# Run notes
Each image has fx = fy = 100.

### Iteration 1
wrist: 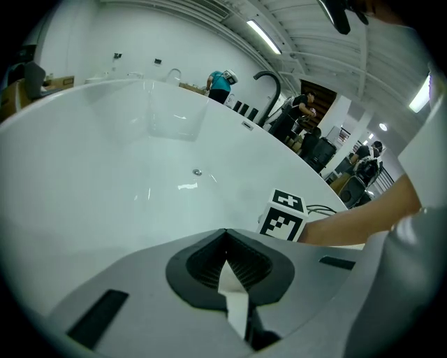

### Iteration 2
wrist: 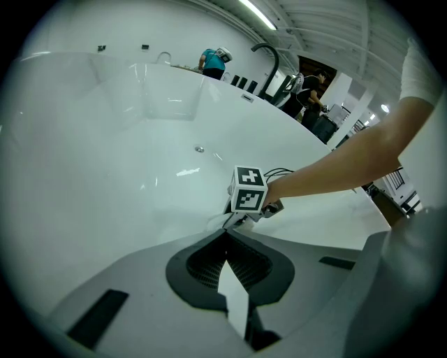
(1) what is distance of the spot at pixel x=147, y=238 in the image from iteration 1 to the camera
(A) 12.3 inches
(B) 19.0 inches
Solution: (A)
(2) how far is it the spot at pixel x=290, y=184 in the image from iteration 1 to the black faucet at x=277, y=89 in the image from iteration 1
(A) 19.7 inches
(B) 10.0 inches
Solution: (A)
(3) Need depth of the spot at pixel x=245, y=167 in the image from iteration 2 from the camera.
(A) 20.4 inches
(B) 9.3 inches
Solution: (B)
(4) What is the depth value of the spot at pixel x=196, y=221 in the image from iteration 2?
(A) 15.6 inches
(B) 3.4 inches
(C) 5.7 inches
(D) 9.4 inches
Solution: (A)
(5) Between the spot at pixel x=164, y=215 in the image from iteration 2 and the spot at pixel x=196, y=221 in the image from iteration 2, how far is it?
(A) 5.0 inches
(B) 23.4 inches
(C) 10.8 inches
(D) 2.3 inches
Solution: (A)
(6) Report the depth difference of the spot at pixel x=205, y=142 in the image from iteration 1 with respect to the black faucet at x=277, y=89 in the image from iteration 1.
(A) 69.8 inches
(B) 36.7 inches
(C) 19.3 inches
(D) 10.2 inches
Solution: (C)
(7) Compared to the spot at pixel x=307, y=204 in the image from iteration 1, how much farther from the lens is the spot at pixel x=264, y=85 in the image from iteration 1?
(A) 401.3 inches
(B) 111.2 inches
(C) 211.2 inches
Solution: (B)
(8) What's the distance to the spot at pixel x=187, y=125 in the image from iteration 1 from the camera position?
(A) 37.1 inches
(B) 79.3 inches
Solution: (A)
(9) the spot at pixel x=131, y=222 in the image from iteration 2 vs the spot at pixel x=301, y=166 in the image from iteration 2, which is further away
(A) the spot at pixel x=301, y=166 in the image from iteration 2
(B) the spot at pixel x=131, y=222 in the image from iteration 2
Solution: (A)
